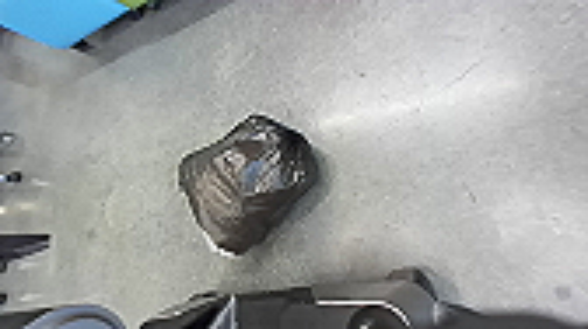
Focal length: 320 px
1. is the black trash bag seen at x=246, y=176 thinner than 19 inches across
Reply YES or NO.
YES
